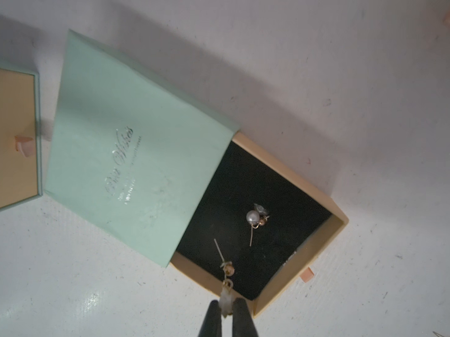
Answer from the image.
Operator: If the gripper moves 0.08 m in the direction it points, is it still short of the drop earring at (258, 216), or not?
Robot: no
Operator: Please give the horizontal and the vertical move that line up the jaws with the drop earring at (258, 216). I need it in m. Use signs: + is right and up.
Robot: [0.028, 0.015]
